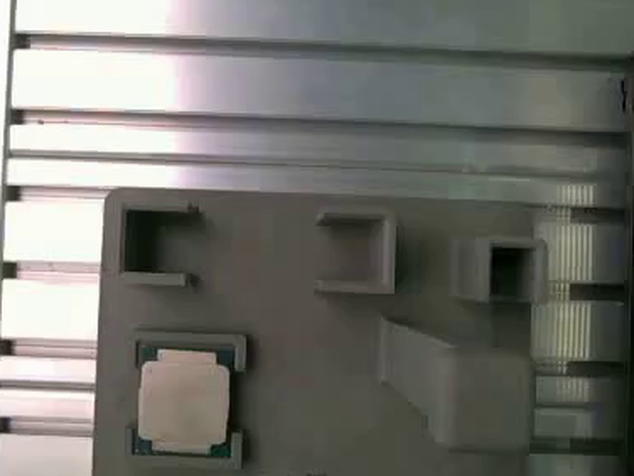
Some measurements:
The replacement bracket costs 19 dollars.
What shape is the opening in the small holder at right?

It is roughly rectangular.

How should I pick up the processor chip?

Gently, by its edges.

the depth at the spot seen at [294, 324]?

~33.8cm

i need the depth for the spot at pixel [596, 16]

~36.5cm

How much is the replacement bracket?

19 dollars

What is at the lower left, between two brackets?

It looks like a computer processor with a silvery metal lid and green edges.

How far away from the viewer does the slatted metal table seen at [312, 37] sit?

~35.1cm

